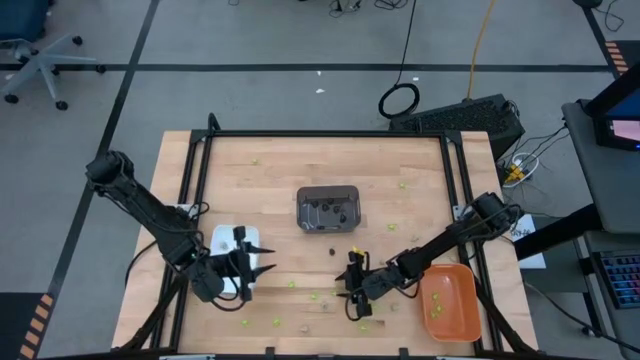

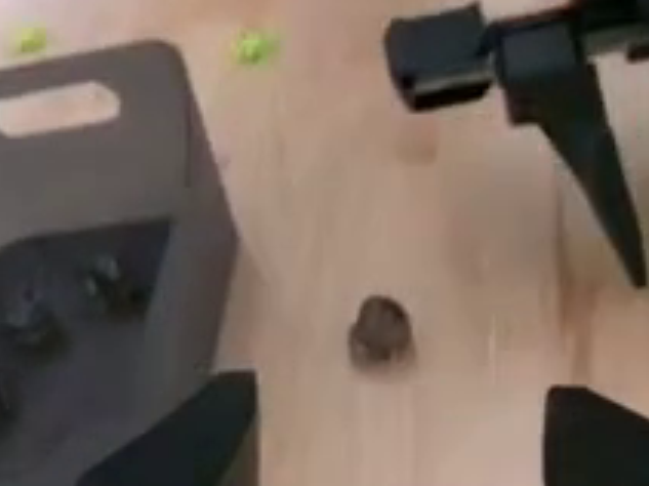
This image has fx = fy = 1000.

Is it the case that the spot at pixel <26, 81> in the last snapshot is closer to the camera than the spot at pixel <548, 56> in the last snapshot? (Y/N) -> N.
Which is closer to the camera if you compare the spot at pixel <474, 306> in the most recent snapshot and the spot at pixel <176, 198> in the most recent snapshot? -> The spot at pixel <474, 306> in the most recent snapshot.
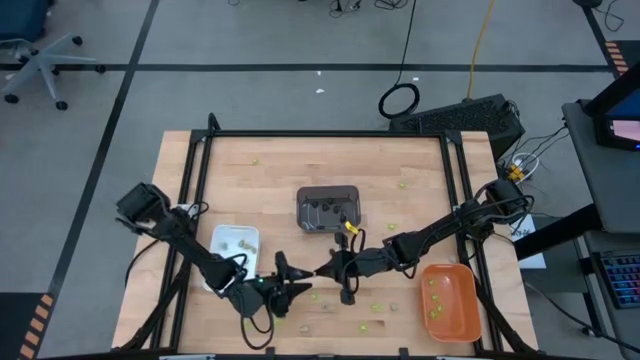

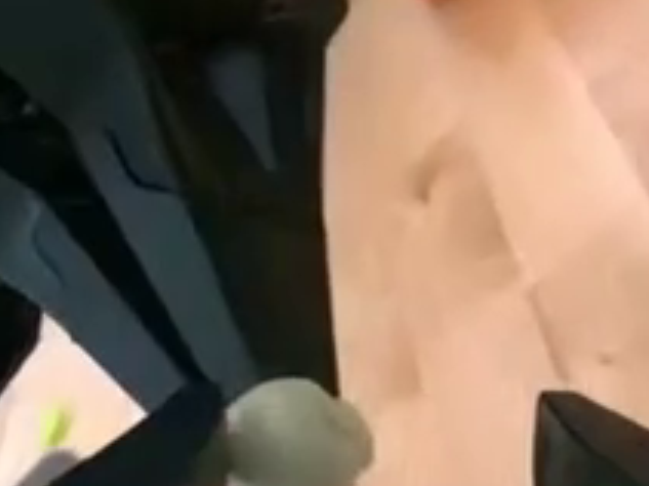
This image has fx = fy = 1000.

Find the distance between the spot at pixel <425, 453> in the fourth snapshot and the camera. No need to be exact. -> 312 mm.
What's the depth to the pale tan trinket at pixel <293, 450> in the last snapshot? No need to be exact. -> 118 mm.
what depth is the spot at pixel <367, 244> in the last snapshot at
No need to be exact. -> 398 mm.
